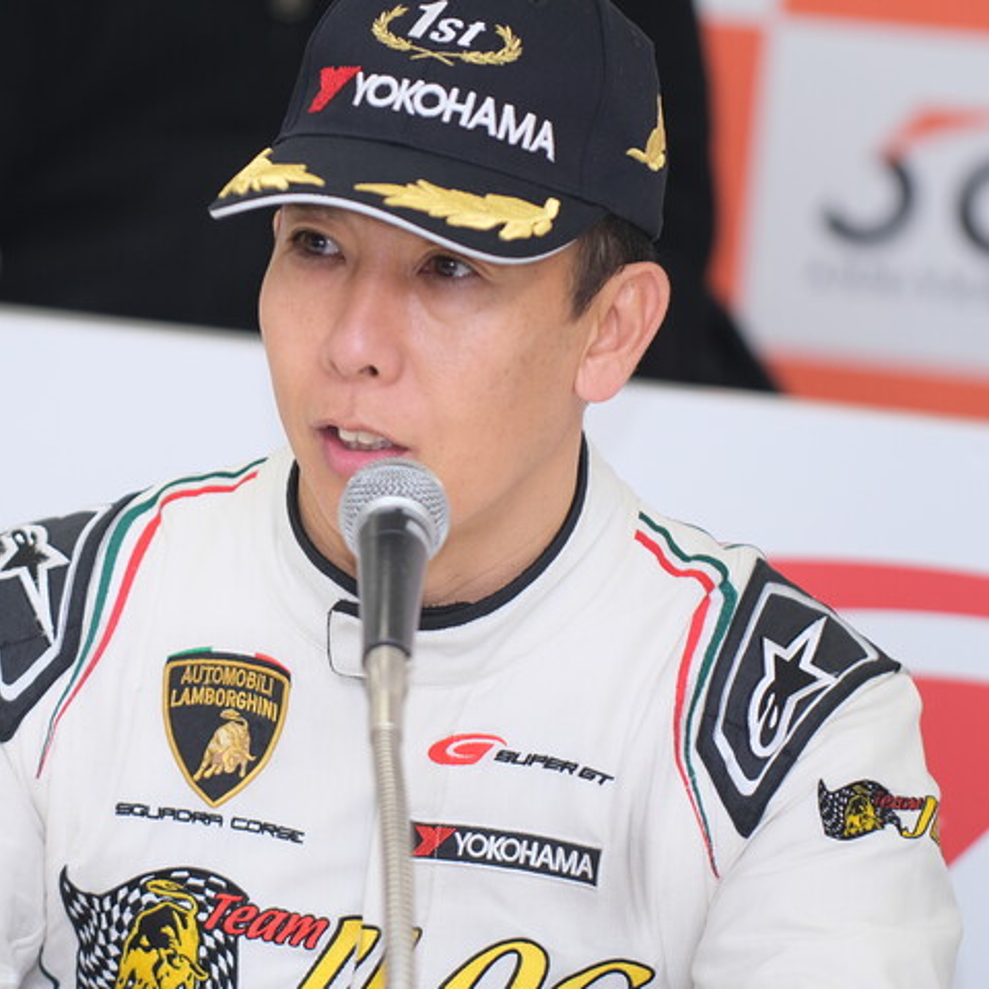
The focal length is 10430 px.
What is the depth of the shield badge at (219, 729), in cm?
490.0
